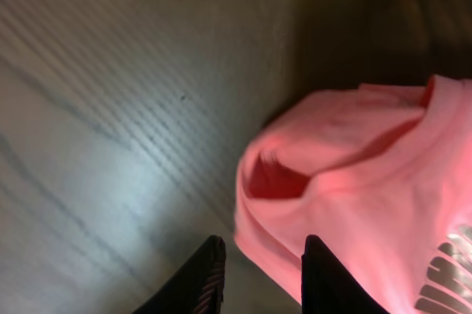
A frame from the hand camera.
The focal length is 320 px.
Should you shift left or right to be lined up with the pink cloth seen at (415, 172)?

Right.

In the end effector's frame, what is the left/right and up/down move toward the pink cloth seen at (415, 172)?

Right by 3.8 inches, down by 1.2 inches.

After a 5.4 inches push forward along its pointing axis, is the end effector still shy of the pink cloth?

No.

